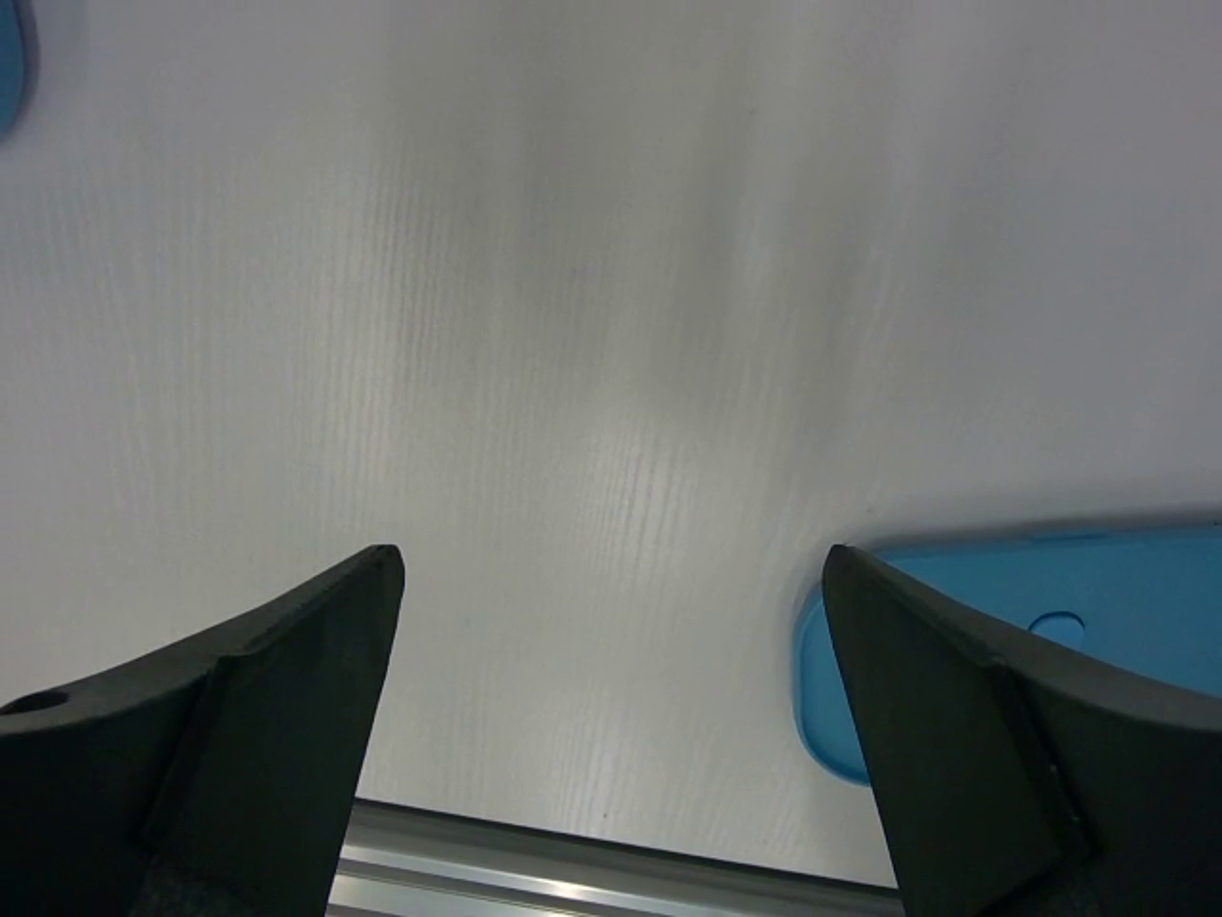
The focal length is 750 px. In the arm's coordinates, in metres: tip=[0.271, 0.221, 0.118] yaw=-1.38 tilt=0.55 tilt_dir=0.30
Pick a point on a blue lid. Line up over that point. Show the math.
Blue lid: pixel (1131, 600)
Going straight down, the gripper lands at: (634, 422)
Gap right in the picture: about 0.174 m
Gap up in the picture: about -0.062 m
Picture right, in the arm's axes = (cos(yaw), sin(yaw)) = (cos(-1.38), sin(-1.38)) = (0.190, -0.982)
Picture up, in the arm's axes = (-sin(yaw), cos(yaw)) = (0.982, 0.190)
Move = gap right * picture right + gap up * picture up = 0.174 * (0.190, -0.982) + (-0.062) * (0.982, 0.190) = (-0.028, -0.183) m
Goal = tip + move = (0.271, 0.221) + (-0.028, -0.183) = (0.243, 0.038) m
Distance to move = sqrt((-0.028)^2 + (-0.183)^2) = 0.185 m
Lined up already (within 0.02 m)? 0.185 >= 0.02, so no
